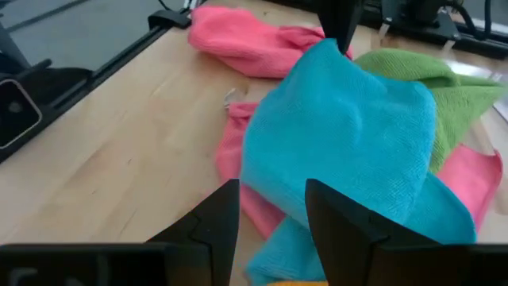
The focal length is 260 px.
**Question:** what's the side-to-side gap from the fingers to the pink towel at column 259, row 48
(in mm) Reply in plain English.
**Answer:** Estimate: 2 millimeters left.

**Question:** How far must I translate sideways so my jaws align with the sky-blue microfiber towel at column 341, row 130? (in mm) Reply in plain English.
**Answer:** From here, 54 millimeters right.

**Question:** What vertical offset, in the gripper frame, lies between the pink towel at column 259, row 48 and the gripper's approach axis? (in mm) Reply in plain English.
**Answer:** 56 millimeters up in the wrist view.

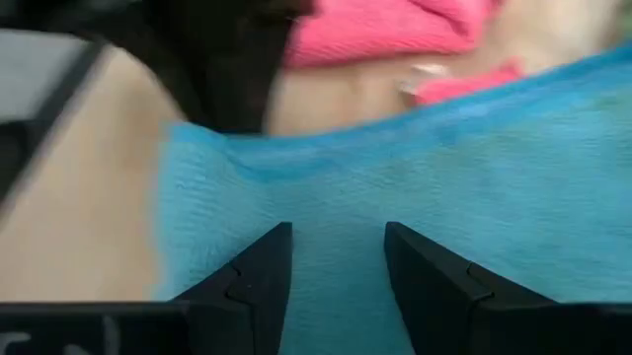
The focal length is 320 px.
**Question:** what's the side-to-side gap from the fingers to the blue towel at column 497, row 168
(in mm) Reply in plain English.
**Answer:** Estimate: 66 millimeters right.

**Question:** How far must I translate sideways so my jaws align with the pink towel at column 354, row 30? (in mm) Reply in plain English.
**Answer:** From here, 11 millimeters right.

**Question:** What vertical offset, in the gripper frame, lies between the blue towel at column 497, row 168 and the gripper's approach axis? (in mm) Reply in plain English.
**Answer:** 13 millimeters up in the wrist view.

